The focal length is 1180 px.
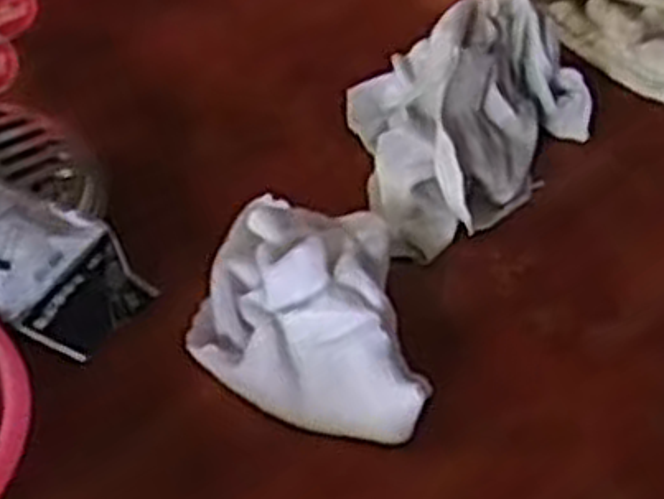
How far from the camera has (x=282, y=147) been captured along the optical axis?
66.2 centimetres

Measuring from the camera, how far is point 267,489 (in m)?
0.507

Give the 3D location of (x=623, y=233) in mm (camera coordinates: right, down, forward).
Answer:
(155, -9, 616)

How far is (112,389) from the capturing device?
1.788 feet

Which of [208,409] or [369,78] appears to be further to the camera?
[369,78]

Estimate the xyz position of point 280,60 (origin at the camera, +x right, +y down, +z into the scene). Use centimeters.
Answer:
(-2.9, -11.0, 70.1)

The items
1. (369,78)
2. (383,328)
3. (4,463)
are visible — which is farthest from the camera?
(369,78)

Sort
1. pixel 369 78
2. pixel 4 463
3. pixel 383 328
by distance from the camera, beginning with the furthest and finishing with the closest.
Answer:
1. pixel 369 78
2. pixel 383 328
3. pixel 4 463

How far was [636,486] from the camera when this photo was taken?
19.43 inches

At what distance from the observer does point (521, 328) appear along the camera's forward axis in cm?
57.3

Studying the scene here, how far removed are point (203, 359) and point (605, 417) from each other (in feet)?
0.599

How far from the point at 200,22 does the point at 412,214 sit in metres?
0.218

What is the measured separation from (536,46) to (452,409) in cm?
23.0

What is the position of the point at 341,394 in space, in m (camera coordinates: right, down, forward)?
(0.005, 0.063, 0.519)

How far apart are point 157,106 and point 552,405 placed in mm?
304

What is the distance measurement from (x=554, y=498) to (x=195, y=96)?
32.9cm

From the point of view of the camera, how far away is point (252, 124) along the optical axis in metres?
0.675

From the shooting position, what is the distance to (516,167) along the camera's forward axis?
0.620 metres

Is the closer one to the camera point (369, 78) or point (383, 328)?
point (383, 328)

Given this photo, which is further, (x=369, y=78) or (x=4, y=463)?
(x=369, y=78)

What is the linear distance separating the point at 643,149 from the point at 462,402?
220 millimetres

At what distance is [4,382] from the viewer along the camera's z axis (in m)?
0.501

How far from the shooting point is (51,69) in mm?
717
